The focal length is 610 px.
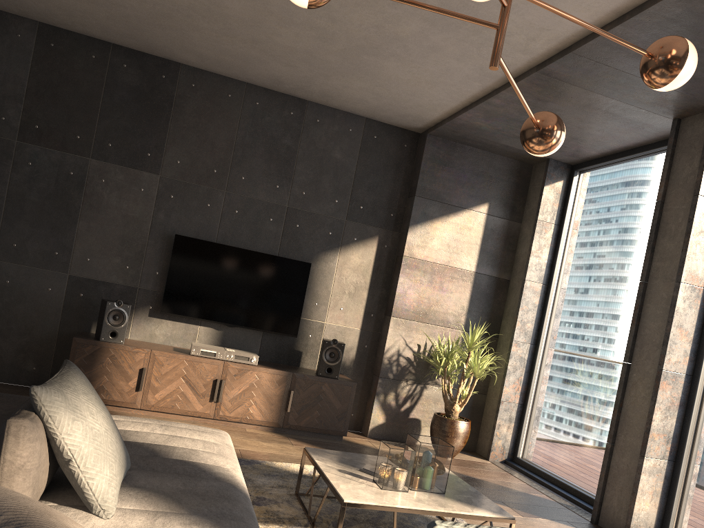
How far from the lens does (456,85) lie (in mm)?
4866

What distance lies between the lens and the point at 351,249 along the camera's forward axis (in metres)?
6.01

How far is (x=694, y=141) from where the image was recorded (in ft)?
14.2

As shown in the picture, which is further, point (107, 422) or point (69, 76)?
point (69, 76)

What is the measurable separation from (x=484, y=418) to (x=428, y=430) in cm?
61

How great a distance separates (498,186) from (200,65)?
305 cm

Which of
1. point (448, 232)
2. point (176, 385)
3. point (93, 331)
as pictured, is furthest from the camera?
point (448, 232)

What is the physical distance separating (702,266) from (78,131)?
5.01m

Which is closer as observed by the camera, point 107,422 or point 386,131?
point 107,422

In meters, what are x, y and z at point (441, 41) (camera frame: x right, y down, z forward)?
(0.59, -1.47, 4.19)

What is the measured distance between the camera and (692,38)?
11.3 ft

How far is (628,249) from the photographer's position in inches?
200

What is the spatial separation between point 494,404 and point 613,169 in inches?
97.1

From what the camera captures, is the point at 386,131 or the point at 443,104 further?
the point at 386,131

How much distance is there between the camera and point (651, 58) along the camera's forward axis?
2.28 meters

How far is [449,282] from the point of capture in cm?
608

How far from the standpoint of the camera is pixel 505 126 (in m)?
5.39

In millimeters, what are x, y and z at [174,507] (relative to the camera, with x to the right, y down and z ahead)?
(-639, 877, 2126)

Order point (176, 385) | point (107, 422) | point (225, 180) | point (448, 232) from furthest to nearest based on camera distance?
point (448, 232)
point (225, 180)
point (176, 385)
point (107, 422)

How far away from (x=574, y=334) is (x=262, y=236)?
301 centimetres

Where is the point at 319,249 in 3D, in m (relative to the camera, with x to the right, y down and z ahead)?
(-0.31, -0.14, 5.92)

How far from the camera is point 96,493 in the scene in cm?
195

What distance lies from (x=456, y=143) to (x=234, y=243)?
2.38 metres
